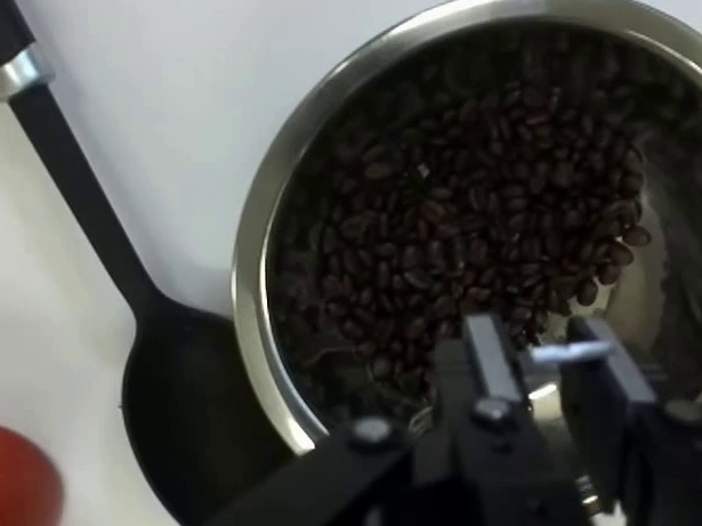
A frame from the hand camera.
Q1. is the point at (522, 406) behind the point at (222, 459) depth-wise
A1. no

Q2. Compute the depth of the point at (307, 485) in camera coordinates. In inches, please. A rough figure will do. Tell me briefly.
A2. Around 4 inches.

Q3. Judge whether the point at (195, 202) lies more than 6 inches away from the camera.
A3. yes

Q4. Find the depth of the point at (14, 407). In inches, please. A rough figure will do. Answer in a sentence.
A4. I'd estimate 14 inches.

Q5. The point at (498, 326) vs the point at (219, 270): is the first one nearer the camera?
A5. yes

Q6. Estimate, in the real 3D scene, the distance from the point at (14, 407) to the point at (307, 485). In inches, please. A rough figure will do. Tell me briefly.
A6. About 12 inches apart.

